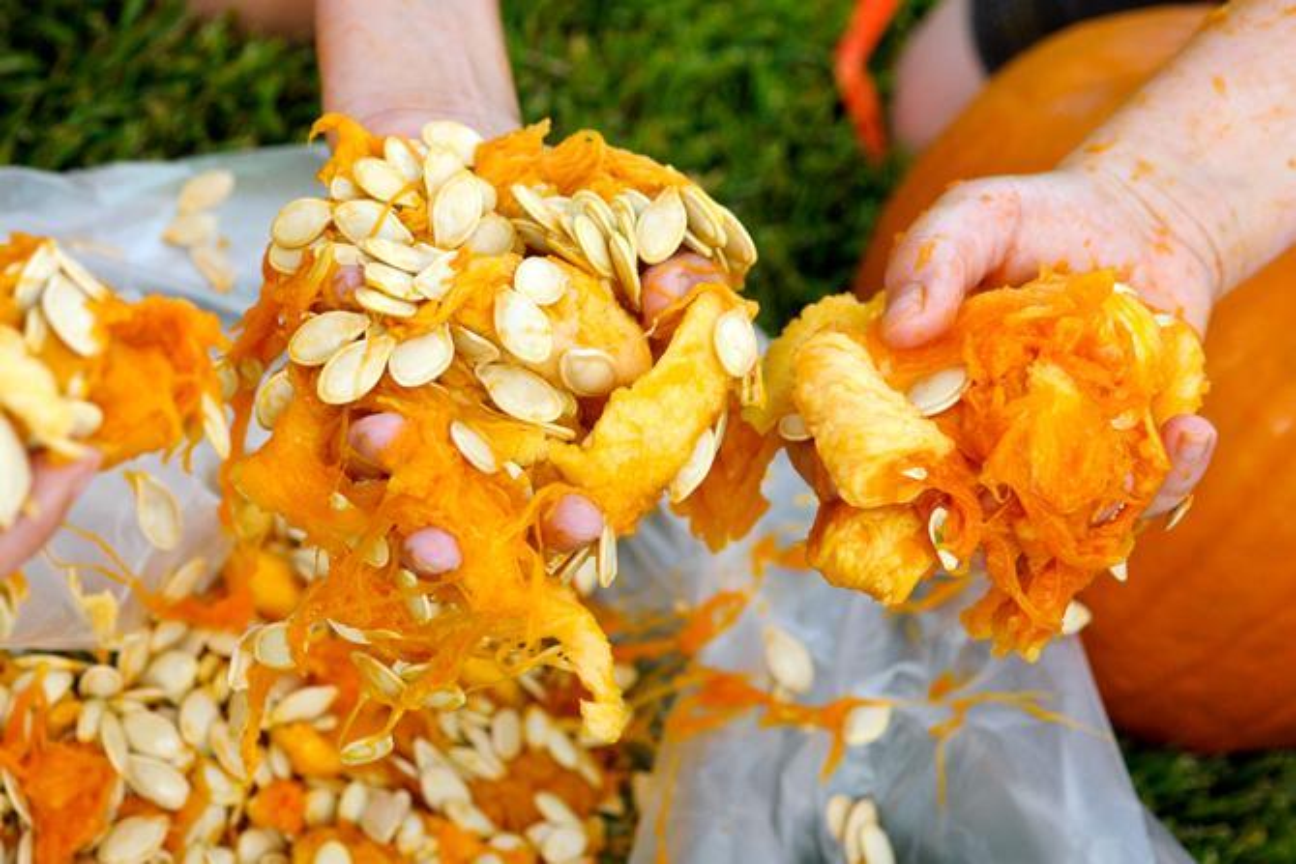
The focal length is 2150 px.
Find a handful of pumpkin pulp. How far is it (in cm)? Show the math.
Position in the image: (482, 401)
Opposite edges: (354, 760), (581, 134)
Size in the image = sqrt((581 - 354)**2 + (760 - 134)**2) = 666 px
True size ~ 13.9 cm
Distance from the camera = focal length * true size / size in the image = 2150 * 13.9 / 666 = 44.9 cm
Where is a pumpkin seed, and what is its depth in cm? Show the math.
Position in the image: (521, 393)
Opposite edges: (478, 370), (559, 414)
Size in the image = sqrt((559 - 478)**2 + (414 - 370)**2) = 92 px
True size ~ 1.9 cm
Distance from the camera = focal length * true size / size in the image = 2150 * 1.9 / 92 = 44.4 cm
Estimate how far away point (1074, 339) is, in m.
0.450
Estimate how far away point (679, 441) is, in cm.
44.6
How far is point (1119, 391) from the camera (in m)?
0.453
